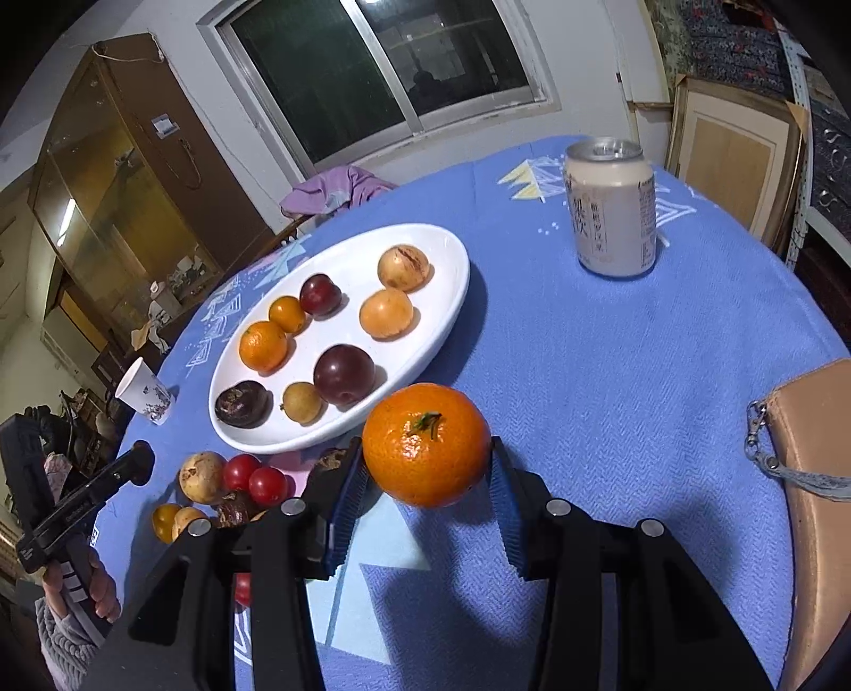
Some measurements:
Looking from the camera, where would a wedge on the paper cup stop it from drifting sideways into the tangerine located at [426, 437], left or right? -> right
If the robot must leave behind whichever item appears nearer the bottom of the photo, which of the tan round fruit located at [385, 315] or the red tomato located at [270, 486] does it take? -> the tan round fruit
If this photo were rotated 90 degrees clockwise, would the paper cup end up nearer the top or bottom? -> top
If the wrist rolled 180 degrees so the camera is upside down, would the red tomato located at [270, 486] show up to the right or left of the tangerine located at [426, 437]? -> right
Suppose a depth sensor's output is colored so far things are bright and near things are dark. Which of the tan round fruit located at [385, 315] or the paper cup shows up darker? -> the tan round fruit
To move the red tomato located at [270, 486] closer to the middle of the picture, which way would it have to go, left or right? -> right
